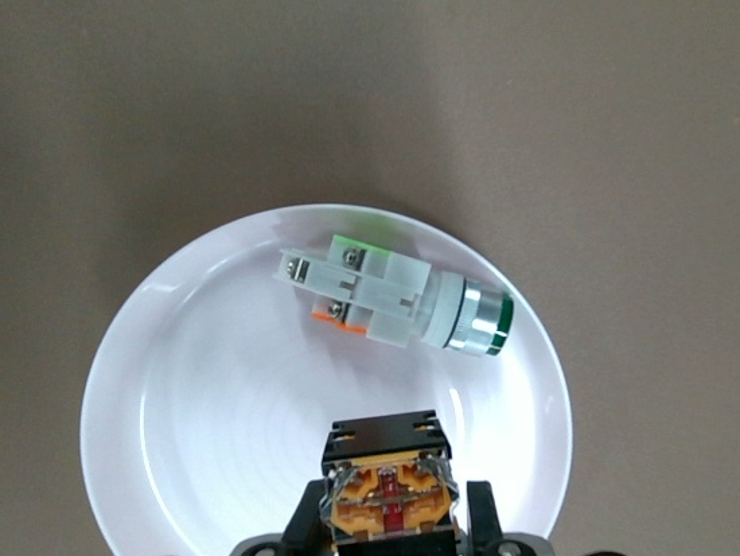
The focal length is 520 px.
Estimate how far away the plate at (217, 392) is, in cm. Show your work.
Real size ≈ 17.7 cm
Opposite edges: (83, 408), (556, 355)
Size in pixels = √((556 − 83)² + (408 − 355)²) = 476 px
Depth = focal length × real size ÷ size in pixels = 520 × 17.7 ÷ 476 = 19.3 cm
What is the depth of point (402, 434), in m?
0.14
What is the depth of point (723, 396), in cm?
22.7
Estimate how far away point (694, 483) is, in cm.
23.2
